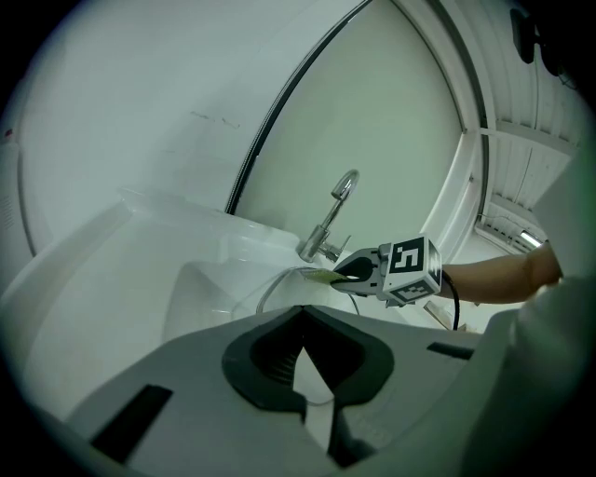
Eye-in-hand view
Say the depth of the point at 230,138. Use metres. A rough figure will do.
around 0.25 m
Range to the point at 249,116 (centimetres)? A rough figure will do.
around 24 cm
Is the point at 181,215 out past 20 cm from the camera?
yep
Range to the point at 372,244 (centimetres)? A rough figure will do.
around 88 cm
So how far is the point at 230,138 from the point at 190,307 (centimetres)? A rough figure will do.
around 34 cm
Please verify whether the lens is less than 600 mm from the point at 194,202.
yep
